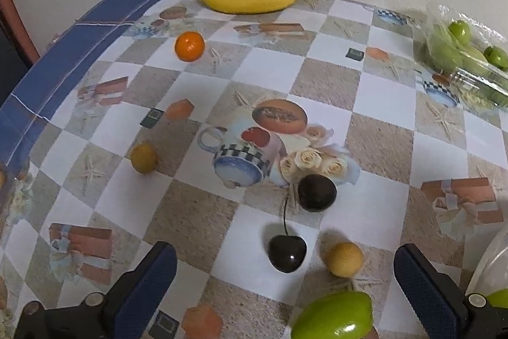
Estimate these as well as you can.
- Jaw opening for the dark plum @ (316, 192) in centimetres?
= 3.0
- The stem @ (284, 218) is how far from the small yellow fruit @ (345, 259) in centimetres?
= 5.6
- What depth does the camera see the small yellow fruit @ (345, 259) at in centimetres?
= 16.6
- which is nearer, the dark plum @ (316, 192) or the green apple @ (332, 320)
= green apple
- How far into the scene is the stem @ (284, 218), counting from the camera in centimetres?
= 19.5
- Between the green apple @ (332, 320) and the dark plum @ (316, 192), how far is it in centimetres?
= 9.0
